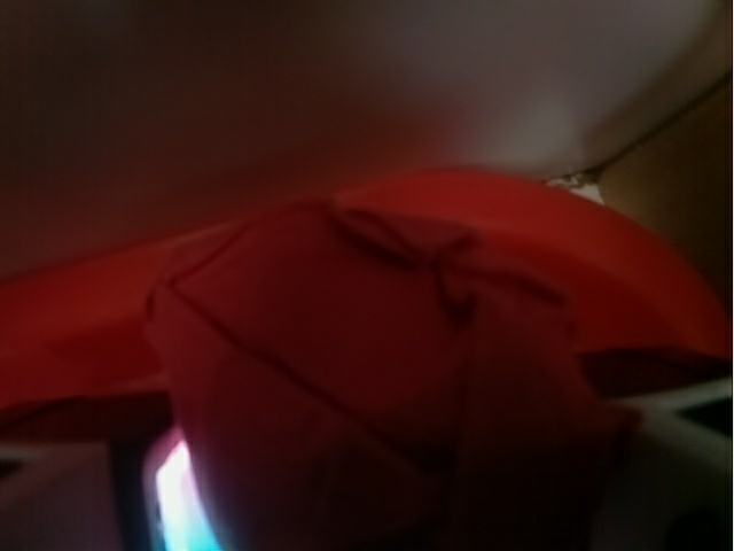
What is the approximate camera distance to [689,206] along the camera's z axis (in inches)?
2.45

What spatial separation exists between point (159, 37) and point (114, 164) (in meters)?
0.02

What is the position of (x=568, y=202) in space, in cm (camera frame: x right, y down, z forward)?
(3.4, -1.2, 5.7)

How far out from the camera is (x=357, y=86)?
3.7cm

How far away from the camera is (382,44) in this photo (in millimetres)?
33

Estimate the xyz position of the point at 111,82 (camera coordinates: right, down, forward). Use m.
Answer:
(-0.019, -0.016, 0.029)

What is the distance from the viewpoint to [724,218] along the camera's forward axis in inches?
2.22

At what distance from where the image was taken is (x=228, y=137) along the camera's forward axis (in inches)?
1.54

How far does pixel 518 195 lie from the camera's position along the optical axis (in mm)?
57

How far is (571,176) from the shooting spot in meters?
0.08

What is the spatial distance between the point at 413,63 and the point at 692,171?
2.32 inches

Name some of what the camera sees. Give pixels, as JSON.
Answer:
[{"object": "red paper", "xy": [344, 344]}]

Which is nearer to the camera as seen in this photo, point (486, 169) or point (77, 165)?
point (77, 165)

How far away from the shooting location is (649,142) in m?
0.07

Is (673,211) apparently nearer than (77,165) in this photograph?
No

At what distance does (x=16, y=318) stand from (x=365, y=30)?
5.7 cm
